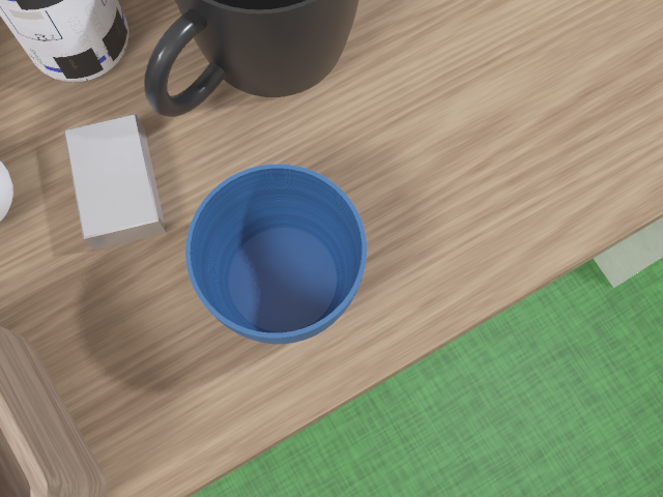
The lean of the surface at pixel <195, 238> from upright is 4 degrees.
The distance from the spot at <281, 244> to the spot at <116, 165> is 87 mm.
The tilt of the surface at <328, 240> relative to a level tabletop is 69 degrees.
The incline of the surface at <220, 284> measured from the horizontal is 71 degrees.
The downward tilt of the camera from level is 74 degrees.
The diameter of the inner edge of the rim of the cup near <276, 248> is 70 mm.
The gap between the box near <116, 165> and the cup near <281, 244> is 30 mm.
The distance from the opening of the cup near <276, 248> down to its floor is 53 mm.
